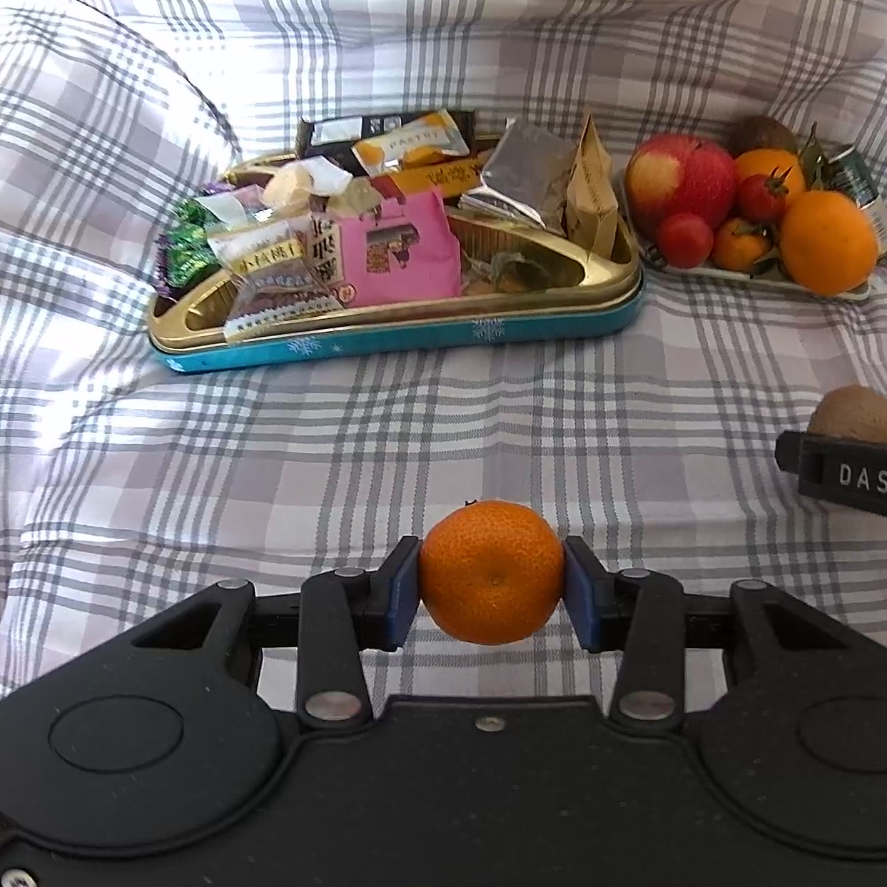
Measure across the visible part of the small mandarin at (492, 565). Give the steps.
Actual size: about 3.9 cm
Edge pixels: (492, 500), (492, 645)
Apparent size = 645 - 500 = 145 px
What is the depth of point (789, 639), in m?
0.078
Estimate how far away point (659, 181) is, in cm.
29.0
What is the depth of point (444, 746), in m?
0.054
